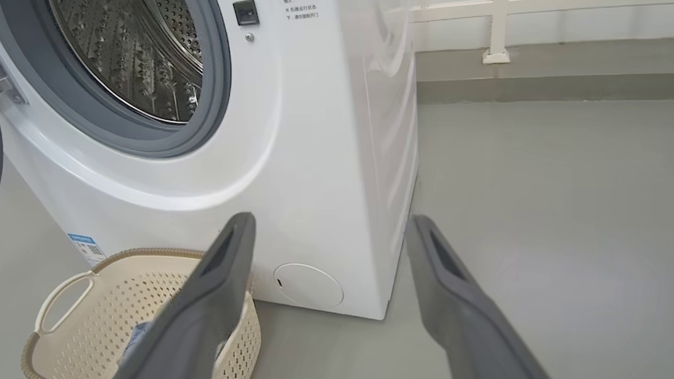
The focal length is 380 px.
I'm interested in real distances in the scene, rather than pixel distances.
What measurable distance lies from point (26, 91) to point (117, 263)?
11.18 inches

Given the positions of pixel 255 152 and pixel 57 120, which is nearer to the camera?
pixel 255 152

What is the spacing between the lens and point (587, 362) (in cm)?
50.5

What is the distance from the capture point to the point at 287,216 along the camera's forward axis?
18.84 inches

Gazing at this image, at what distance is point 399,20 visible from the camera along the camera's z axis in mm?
535

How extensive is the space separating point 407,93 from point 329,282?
1.066 feet

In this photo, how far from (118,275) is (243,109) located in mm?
384

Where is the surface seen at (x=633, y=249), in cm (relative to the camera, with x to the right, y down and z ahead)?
(46.5, 9.5, 62.4)

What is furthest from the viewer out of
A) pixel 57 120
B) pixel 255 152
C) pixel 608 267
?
pixel 608 267

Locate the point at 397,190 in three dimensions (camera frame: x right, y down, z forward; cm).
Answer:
(9.5, 0.1, 61.3)

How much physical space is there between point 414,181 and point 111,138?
55.8cm

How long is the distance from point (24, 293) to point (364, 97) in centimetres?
82.4

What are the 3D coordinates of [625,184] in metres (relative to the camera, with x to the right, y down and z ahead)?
(0.543, -0.010, 0.742)

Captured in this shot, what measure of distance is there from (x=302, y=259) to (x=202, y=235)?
15.3 centimetres

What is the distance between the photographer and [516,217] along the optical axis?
28.42 inches

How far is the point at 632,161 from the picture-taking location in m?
0.788

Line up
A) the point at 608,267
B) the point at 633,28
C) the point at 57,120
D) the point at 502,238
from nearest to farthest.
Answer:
the point at 57,120
the point at 608,267
the point at 502,238
the point at 633,28

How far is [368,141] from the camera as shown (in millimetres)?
414

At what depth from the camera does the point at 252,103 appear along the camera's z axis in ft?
1.332

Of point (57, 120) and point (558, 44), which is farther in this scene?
point (558, 44)

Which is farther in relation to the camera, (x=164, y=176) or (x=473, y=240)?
(x=473, y=240)

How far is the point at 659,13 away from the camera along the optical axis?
103.2 centimetres

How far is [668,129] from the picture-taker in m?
0.852
